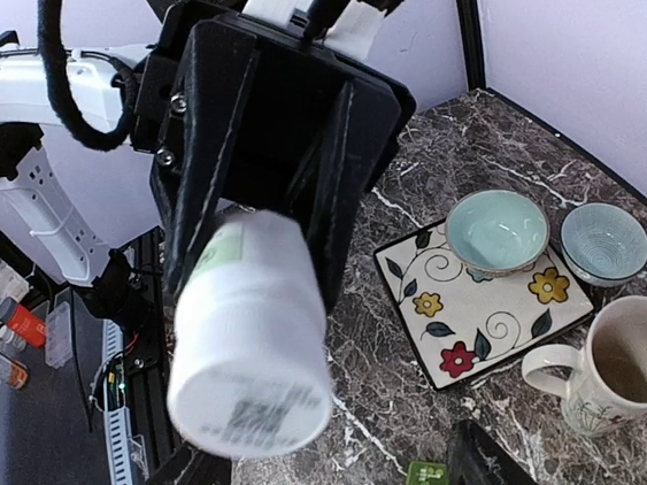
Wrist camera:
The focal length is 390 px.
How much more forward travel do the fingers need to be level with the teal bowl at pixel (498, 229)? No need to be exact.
348 millimeters.

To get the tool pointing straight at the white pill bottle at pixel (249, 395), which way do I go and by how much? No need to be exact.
13 millimeters left and 45 millimeters up.

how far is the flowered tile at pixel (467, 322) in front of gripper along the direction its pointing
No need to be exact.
279 millimeters.

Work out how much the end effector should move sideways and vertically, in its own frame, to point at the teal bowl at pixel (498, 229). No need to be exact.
191 millimeters right and 91 millimeters down.

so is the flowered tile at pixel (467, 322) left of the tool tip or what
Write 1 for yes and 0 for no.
0

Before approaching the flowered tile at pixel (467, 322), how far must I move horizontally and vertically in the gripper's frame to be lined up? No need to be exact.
144 millimeters right and 175 millimeters down.

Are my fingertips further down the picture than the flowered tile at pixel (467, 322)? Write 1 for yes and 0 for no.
1.

